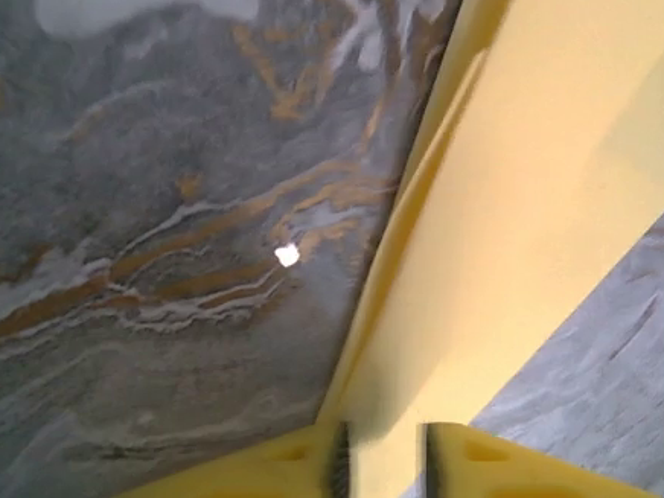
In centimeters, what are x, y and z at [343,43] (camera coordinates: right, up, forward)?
(0.1, 2.5, 7.1)

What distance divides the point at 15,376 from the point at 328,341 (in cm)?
4.0

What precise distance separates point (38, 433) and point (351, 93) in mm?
52

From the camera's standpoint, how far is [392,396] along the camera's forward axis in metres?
0.100

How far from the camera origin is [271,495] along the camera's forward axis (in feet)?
0.234

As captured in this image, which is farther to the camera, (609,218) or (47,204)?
(609,218)

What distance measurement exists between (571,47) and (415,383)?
0.207ft

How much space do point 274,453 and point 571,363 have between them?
8.6cm

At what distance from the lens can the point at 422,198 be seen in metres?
0.088

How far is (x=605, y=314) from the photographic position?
0.140 metres

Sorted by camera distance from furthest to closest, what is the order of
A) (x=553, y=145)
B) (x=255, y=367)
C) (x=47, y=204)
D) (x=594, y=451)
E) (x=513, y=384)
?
(x=594, y=451), (x=513, y=384), (x=553, y=145), (x=255, y=367), (x=47, y=204)

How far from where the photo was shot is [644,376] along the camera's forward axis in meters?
0.172

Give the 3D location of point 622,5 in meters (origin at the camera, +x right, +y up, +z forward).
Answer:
(0.052, 0.044, 0.101)

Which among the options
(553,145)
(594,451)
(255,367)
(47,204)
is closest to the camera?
(47,204)

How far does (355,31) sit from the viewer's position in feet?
0.235

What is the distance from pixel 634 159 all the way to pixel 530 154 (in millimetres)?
38

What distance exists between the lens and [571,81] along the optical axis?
0.100 m

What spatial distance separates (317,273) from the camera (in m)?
0.081

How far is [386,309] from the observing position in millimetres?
92

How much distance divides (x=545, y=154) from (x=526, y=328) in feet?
0.120

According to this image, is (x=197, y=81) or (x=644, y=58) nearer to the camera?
(x=197, y=81)

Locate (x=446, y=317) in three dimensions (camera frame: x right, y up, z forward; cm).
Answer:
(2.0, -1.2, 10.2)

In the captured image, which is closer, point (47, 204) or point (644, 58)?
point (47, 204)
